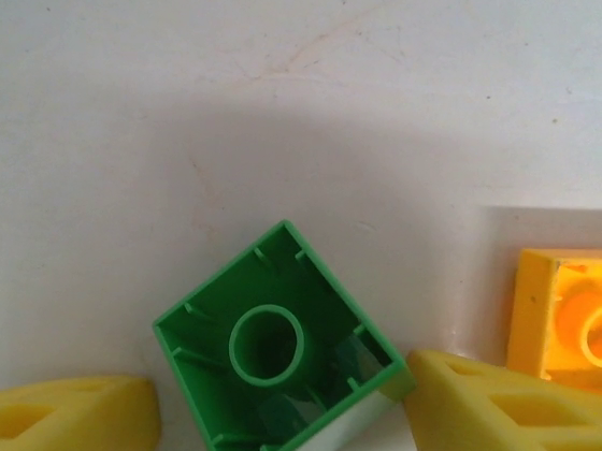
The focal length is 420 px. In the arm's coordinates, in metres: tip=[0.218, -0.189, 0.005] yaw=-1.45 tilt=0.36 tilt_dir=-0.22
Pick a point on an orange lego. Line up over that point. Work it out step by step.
Orange lego: at (555, 340)
Going straight down, the gripper lands at: (265, 371)
Offset right in the picture: about 0.057 m
Offset up in the picture: about 0.010 m
Picture right, in the arm's axes = (cos(yaw), sin(yaw)) = (cos(-1.45), sin(-1.45)) = (0.121, -0.993)
Picture up, in the arm's axes = (-sin(yaw), cos(yaw)) = (0.993, 0.121)
Move = offset right * picture right + offset up * picture up = 0.057 * (0.121, -0.993) + 0.010 * (0.993, 0.121) = (0.017, -0.055) m
New position = tip + move = (0.218, -0.189) + (0.017, -0.055) = (0.235, -0.244) m
Distance to move = sqrt(0.017^2 + (-0.055)^2) = 0.058 m
Lined up to begin with (within 0.02 m)? 0.058 >= 0.02, so no
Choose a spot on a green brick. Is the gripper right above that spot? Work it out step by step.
Green brick: at (259, 322)
Going straight down, the gripper lands at: (265, 371)
Offset right in the picture: about -0.002 m
Offset up in the picture: about 0.017 m
Picture right, in the arm's axes = (cos(yaw), sin(yaw)) = (cos(-1.45), sin(-1.45)) = (0.121, -0.993)
Picture up, in the arm's axes = (-sin(yaw), cos(yaw)) = (0.993, 0.121)
Move = offset right * picture right + offset up * picture up = -0.002 * (0.121, -0.993) + 0.017 * (0.993, 0.121) = (0.017, 0.004) m
New position = tip + move = (0.218, -0.189) + (0.017, 0.004) = (0.235, -0.185) m
Distance to move = sqrt(0.017^2 + 0.004^2) = 0.017 m
Lined up (within 0.02 m)? 0.017 < 0.02, so yes
